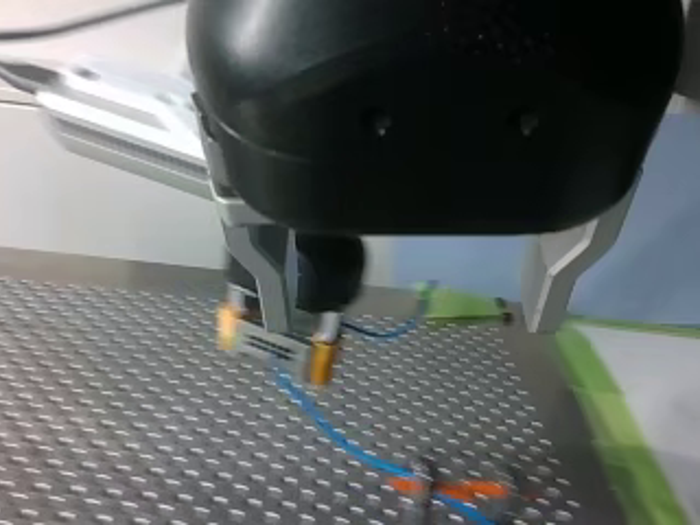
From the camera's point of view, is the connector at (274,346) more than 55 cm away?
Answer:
No
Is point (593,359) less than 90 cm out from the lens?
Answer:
Yes
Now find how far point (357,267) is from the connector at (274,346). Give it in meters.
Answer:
0.063 m
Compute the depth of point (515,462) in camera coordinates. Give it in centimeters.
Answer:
44.9 cm
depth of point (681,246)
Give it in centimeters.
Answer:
80.1 cm
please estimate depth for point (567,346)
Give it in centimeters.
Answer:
60.9 cm
